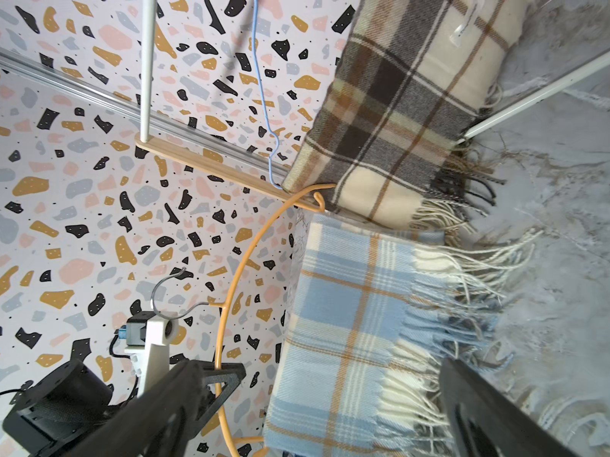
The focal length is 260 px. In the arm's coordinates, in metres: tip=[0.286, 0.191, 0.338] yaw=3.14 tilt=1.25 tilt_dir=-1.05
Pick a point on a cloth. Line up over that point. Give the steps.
Cloth: at (397, 305)
Spot straight below the gripper: (594, 379)
Offset right in the image ≈ -0.171 m
Offset up in the image ≈ 0.089 m
Image right, in the arm's axes = (cos(yaw), sin(yaw)) = (cos(3.14), sin(3.14)) = (-1.000, 0.002)
Image up, in the arm's axes = (-sin(yaw), cos(yaw)) = (-0.002, -1.000)
Move = offset right × image right + offset up × image up = -0.171 × (-1.000, 0.002) + 0.089 × (-0.002, -1.000) = (0.171, -0.089) m
Target = tip + move = (0.286, 0.191) + (0.171, -0.089) = (0.457, 0.102) m
Length of the move = √(0.171² + (-0.089)²) = 0.193 m
Lined up to begin with (within 0.02 m)? 0.193 ≥ 0.02, so no
